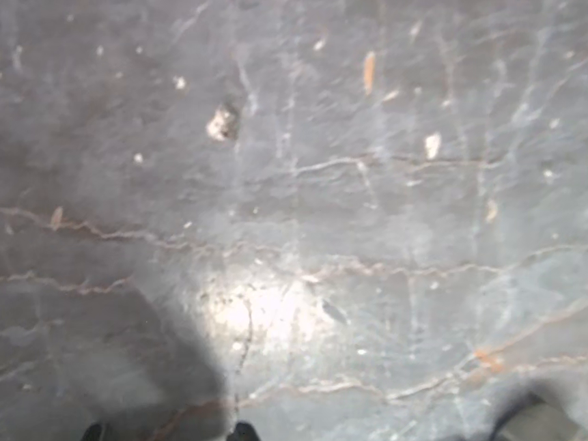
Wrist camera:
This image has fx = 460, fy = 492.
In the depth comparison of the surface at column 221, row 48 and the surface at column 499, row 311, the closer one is the surface at column 221, row 48.
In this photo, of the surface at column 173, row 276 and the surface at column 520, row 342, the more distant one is the surface at column 520, row 342.
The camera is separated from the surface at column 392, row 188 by 10.5 cm.
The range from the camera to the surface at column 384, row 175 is 10.4 cm.
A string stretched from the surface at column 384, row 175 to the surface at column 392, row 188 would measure 0.3 cm.
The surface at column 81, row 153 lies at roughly 7.4 cm from the camera.
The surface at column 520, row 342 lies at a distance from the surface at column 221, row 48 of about 10.3 cm.
